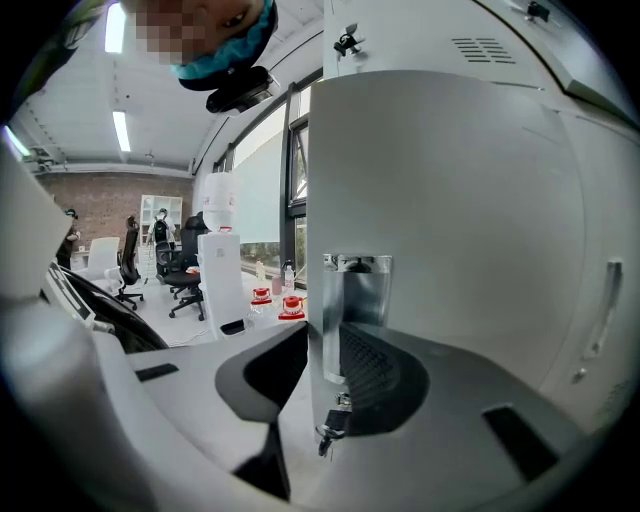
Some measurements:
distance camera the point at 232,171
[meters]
It's about 2.26m away.
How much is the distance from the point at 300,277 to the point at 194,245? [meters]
roughly 1.56m
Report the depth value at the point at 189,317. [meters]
Estimated at 1.25m.
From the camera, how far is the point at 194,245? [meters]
About 1.65m from the camera.
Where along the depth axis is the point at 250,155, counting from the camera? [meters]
It's 1.85m away.
